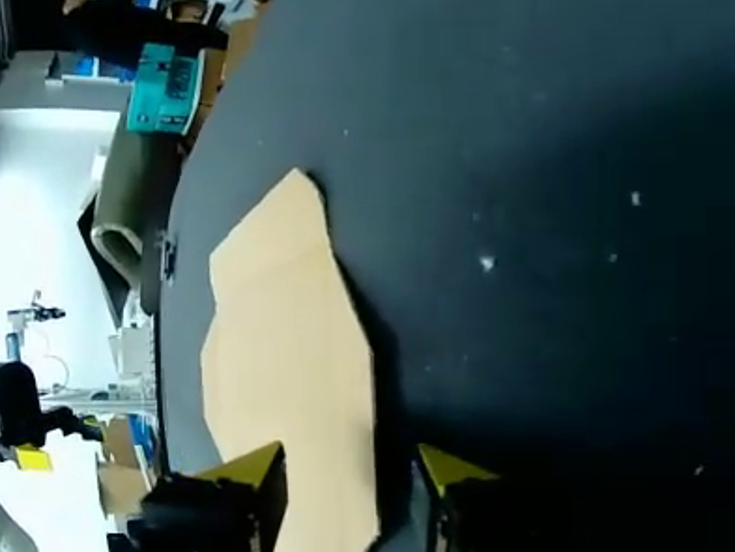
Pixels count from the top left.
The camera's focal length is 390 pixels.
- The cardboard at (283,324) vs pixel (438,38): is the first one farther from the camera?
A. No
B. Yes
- B
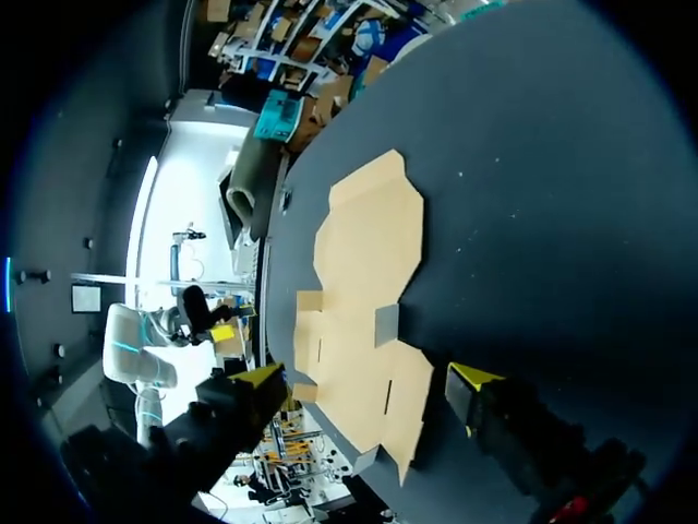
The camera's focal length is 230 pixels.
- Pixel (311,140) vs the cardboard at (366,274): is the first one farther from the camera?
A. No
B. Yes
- B
